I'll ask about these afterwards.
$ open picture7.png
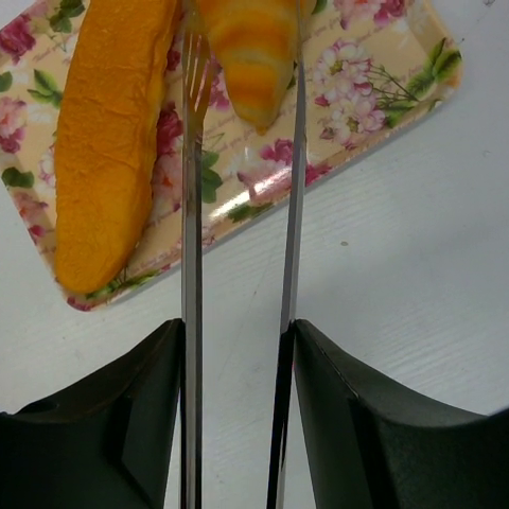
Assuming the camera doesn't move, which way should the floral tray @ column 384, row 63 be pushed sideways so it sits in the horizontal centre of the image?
left
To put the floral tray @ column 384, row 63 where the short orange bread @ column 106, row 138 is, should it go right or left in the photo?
left
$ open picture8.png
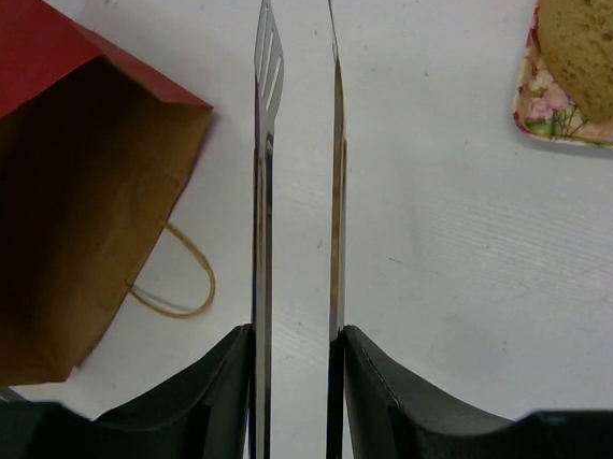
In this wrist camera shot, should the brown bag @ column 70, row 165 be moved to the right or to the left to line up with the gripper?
right
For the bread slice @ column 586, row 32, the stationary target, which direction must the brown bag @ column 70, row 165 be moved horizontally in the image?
right
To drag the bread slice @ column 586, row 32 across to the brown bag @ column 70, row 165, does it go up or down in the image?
down
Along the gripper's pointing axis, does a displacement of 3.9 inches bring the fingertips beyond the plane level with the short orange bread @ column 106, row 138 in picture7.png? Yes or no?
No.
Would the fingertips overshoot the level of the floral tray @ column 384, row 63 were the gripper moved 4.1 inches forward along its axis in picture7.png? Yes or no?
No.
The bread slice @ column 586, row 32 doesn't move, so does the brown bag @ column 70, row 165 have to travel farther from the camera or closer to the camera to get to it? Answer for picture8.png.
closer
